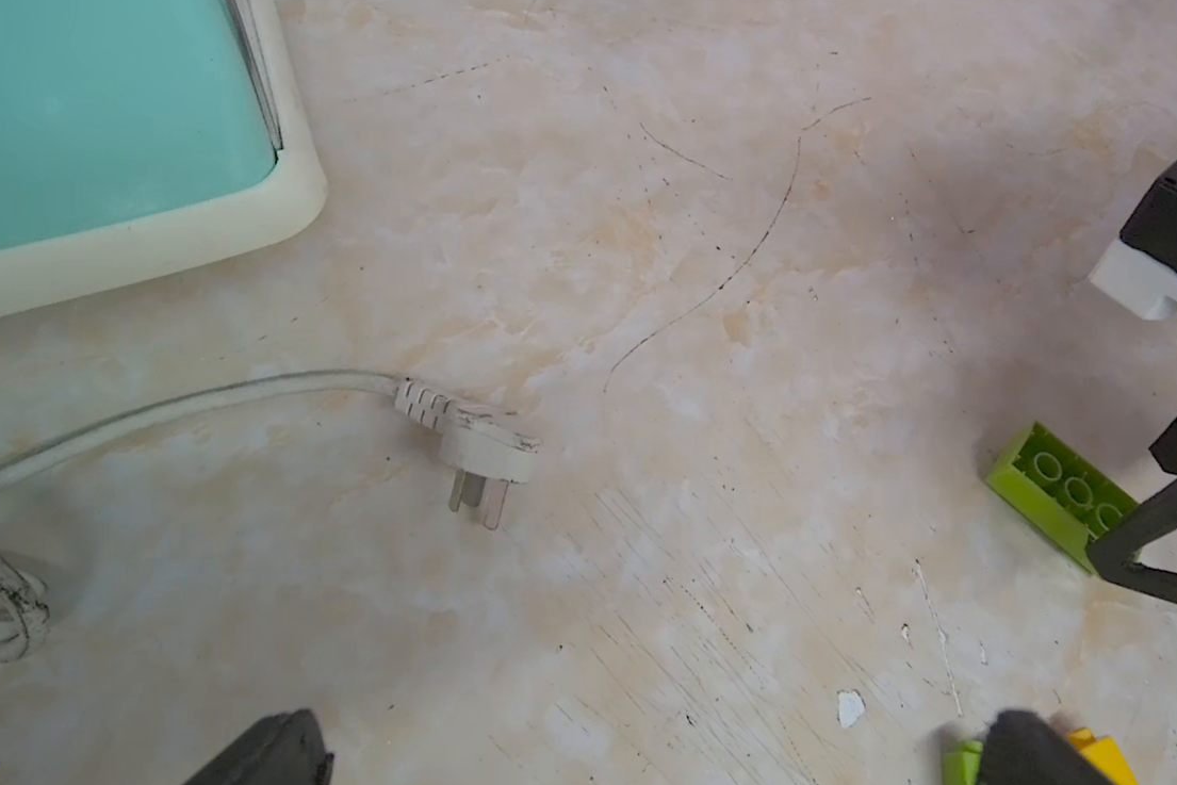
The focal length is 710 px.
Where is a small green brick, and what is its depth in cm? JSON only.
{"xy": [1074, 504], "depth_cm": 32.2}
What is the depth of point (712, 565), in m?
0.299
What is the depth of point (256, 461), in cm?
28.7
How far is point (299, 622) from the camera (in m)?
0.261
